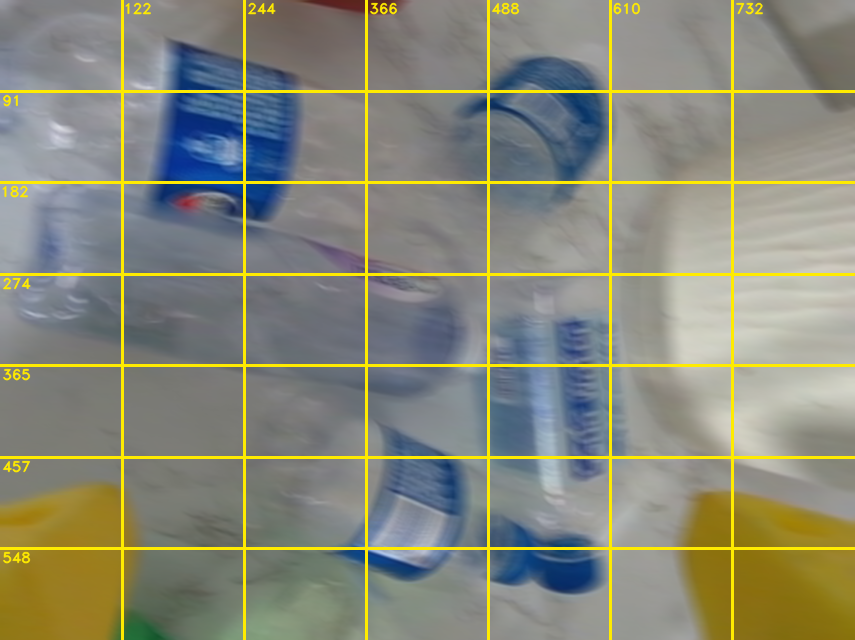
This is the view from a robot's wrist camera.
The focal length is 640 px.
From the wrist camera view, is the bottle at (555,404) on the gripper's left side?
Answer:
No.
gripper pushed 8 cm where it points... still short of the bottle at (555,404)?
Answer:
Yes.
